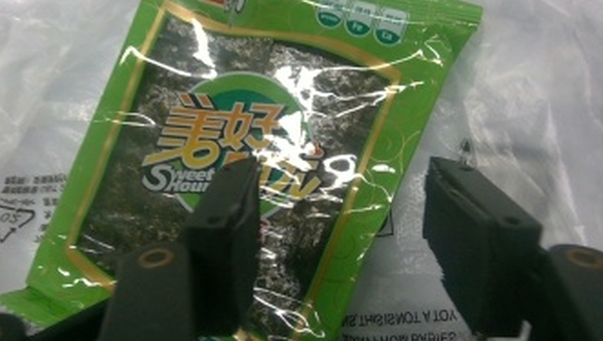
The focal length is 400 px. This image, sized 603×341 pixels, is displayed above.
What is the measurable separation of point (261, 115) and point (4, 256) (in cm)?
11.4

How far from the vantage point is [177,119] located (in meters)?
0.13

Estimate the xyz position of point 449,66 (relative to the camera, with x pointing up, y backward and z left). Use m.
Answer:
(0.031, -0.118, -0.045)

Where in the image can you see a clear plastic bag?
(580, 92)

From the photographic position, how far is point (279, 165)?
4.87 inches

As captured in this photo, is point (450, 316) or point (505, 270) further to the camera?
point (450, 316)

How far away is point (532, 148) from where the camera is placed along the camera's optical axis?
118 mm

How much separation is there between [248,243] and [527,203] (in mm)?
86

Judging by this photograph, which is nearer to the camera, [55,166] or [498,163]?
[498,163]

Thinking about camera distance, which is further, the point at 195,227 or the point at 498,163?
the point at 498,163

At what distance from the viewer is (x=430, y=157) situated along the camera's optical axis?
0.12 meters

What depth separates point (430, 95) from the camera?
0.12 meters

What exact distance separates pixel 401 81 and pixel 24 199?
0.15m

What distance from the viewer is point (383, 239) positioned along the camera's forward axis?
0.413 feet

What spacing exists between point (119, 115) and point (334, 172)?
0.07m

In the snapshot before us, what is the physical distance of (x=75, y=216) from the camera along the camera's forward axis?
5.26 inches

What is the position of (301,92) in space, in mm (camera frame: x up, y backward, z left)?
(25, -125, 0)

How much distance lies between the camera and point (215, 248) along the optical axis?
7.2cm

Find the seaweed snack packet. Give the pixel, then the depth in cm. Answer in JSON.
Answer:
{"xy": [292, 232], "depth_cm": 11.8}
